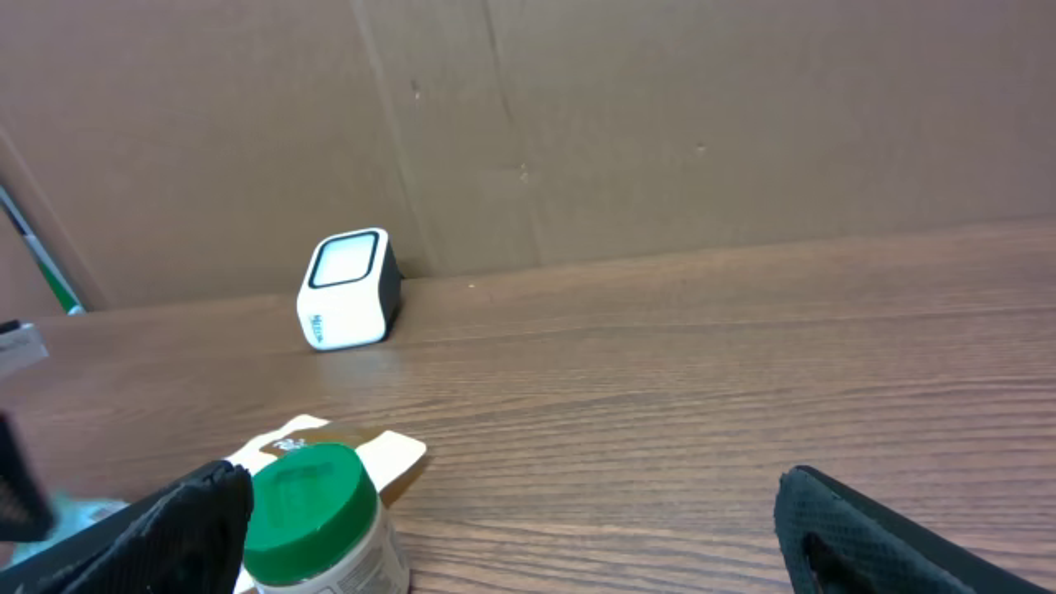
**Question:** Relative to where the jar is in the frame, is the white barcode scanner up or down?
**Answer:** Up

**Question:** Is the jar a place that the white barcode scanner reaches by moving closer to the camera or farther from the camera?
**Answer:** Closer

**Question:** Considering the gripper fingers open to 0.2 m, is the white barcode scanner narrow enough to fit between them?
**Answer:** Yes

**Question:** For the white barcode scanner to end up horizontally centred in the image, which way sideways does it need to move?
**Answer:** Right

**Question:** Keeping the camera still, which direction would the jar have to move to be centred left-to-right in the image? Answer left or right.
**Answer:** Right

